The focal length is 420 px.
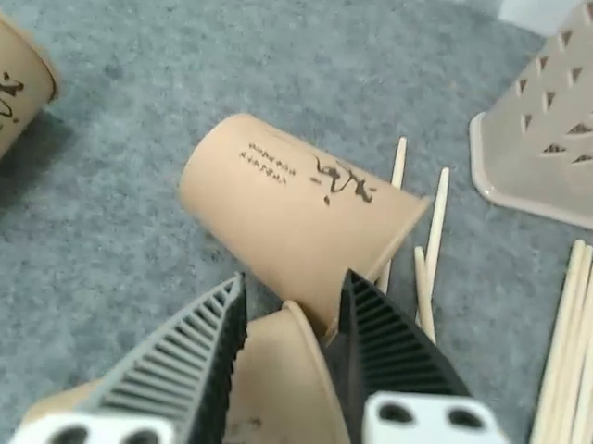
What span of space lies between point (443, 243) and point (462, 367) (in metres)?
0.063

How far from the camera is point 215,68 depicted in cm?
27.1

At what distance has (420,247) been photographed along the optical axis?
8.76 inches

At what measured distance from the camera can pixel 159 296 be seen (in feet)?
0.627

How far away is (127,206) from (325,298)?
0.116 m

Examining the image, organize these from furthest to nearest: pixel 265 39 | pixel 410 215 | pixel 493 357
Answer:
1. pixel 265 39
2. pixel 493 357
3. pixel 410 215

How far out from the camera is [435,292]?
0.215 metres

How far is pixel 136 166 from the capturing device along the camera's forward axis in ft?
0.724

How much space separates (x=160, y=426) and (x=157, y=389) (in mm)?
12

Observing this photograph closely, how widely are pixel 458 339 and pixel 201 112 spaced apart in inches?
7.46

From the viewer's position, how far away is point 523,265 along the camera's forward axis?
0.755 feet

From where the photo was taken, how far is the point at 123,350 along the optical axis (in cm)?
18.3

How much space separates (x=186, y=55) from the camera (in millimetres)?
272

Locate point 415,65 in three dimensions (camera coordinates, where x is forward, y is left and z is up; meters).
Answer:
(0.305, -0.091, 0.112)

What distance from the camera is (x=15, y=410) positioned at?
0.549 feet

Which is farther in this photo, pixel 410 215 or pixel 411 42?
pixel 411 42

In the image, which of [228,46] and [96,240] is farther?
[228,46]

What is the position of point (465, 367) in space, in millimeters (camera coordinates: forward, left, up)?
(204, -85, -71)

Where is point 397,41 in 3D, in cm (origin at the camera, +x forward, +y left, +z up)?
(31.3, -8.1, 13.3)

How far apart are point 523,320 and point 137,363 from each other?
20.1cm

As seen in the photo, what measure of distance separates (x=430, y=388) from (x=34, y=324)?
167mm

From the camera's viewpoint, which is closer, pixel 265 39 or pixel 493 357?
pixel 493 357

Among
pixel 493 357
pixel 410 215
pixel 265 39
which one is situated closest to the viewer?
pixel 410 215
